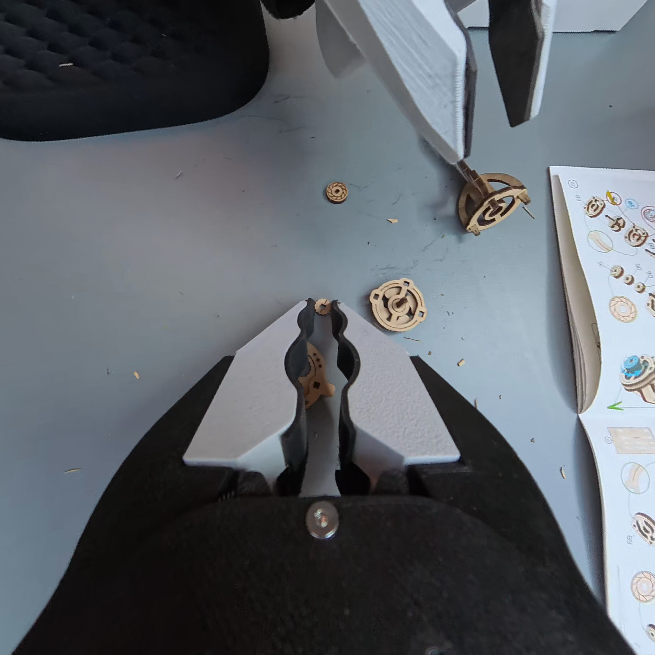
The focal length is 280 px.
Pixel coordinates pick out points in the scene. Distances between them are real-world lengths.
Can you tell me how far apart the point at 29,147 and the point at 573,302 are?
12.94 inches

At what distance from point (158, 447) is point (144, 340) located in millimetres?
102

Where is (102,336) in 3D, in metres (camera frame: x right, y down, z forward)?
(-0.120, 0.005, 0.147)

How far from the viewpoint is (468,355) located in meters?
0.157

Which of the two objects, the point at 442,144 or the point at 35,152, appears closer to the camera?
the point at 442,144

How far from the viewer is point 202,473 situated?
0.061m

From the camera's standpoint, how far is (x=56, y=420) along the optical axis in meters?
0.140

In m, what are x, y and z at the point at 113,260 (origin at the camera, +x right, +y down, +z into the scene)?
(-0.120, -0.037, 0.154)

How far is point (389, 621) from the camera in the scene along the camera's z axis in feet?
0.129

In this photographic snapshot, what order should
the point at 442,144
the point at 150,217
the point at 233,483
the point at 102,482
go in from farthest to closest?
1. the point at 150,217
2. the point at 102,482
3. the point at 442,144
4. the point at 233,483

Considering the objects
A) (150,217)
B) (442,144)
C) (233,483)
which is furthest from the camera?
(150,217)

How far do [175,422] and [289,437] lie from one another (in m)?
0.031

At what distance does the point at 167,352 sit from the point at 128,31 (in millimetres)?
181

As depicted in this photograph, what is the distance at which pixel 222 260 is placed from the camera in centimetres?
15.8

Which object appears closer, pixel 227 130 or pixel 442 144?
pixel 442 144

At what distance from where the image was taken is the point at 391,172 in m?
0.172

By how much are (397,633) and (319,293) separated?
13.5 cm

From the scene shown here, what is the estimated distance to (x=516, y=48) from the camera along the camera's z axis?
0.082 meters

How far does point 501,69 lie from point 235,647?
0.151 metres

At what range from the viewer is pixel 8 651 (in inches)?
4.87

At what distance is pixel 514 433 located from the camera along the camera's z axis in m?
0.152

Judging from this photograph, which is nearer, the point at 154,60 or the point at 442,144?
the point at 442,144

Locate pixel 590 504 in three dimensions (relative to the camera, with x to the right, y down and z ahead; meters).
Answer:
(0.140, 0.095, 0.148)
